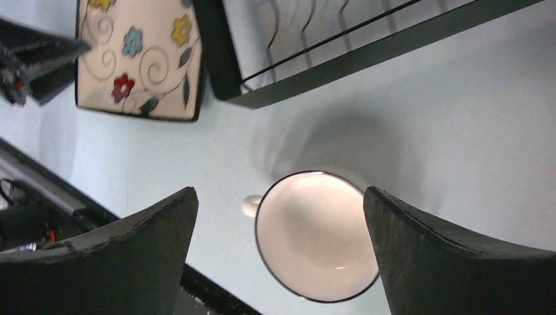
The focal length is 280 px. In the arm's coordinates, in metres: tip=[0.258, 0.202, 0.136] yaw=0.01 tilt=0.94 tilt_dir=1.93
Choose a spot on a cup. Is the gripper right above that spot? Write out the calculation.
Cup: pixel (311, 231)
Where the gripper would land: (324, 177)
Error right in the picture ~ -0.028 m
Error up in the picture ~ -0.059 m
Picture right, in the arm's axes = (cos(yaw), sin(yaw)) = (cos(0.01), sin(0.01)) = (1.000, 0.010)
Picture up, in the arm's axes = (-sin(yaw), cos(yaw)) = (-0.010, 1.000)
Move = error right * picture right + error up * picture up = -0.028 * (1.000, 0.010) + (-0.059) * (-0.010, 1.000) = (-0.027, -0.059) m
Goal = tip + move = (0.258, 0.202) + (-0.027, -0.059) = (0.231, 0.143) m
Distance to move = sqrt((-0.027)**2 + (-0.059)**2) = 0.065 m
Lined up (within 0.02 m)? 0.065 >= 0.02, so no
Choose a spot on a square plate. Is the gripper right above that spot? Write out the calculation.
Square plate: pixel (139, 67)
Where the gripper would land: (324, 177)
Error right in the picture ~ -0.243 m
Error up in the picture ~ 0.127 m
Picture right, in the arm's axes = (cos(yaw), sin(yaw)) = (cos(0.01), sin(0.01)) = (1.000, 0.010)
Picture up, in the arm's axes = (-sin(yaw), cos(yaw)) = (-0.010, 1.000)
Move = error right * picture right + error up * picture up = -0.243 * (1.000, 0.010) + 0.127 * (-0.010, 1.000) = (-0.244, 0.125) m
Goal = tip + move = (0.258, 0.202) + (-0.244, 0.125) = (0.014, 0.327) m
Distance to move = sqrt((-0.244)**2 + 0.125**2) = 0.274 m
Lined up (within 0.02 m)? 0.274 >= 0.02, so no
